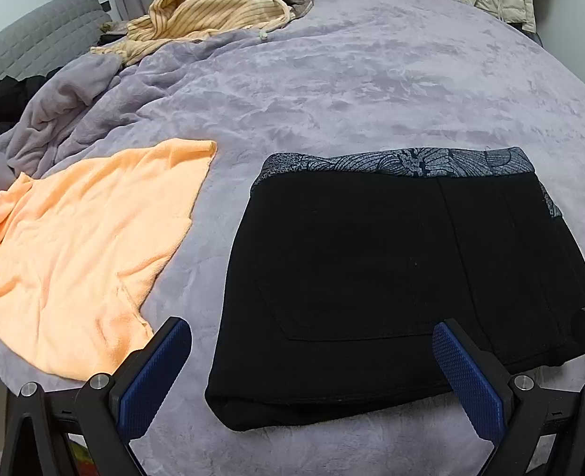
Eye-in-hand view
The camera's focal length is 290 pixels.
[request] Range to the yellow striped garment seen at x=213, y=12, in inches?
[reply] around 25.8 in
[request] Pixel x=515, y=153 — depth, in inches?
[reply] around 7.7 in
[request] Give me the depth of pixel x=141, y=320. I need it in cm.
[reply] around 22.0 cm
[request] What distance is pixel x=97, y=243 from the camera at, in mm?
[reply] around 283 mm
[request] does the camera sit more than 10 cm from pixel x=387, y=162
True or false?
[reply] true
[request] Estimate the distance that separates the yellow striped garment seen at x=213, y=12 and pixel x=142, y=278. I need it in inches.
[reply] around 32.5 in
